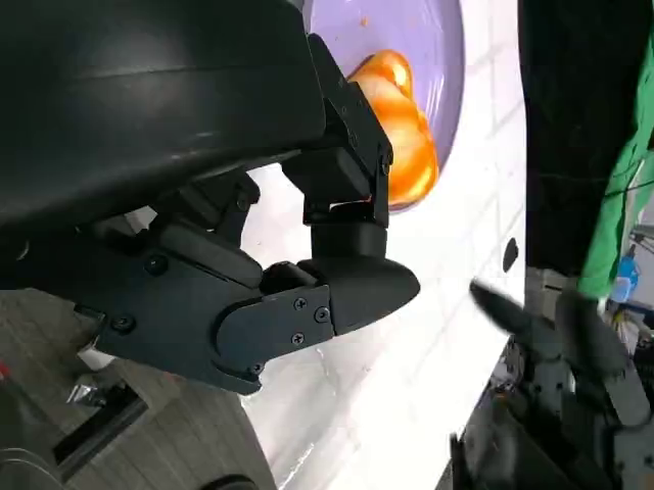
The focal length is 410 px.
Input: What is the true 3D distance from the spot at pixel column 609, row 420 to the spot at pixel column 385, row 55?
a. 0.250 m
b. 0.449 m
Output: a.
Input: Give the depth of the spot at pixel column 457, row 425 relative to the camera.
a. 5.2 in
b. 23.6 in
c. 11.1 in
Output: b.
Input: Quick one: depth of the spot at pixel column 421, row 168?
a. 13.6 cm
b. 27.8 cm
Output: b.
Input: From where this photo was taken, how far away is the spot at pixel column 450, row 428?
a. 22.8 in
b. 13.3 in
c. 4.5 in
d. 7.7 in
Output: a.
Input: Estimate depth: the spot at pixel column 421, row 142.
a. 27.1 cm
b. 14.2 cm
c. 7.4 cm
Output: a.
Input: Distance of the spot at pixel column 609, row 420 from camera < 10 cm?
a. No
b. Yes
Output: a.
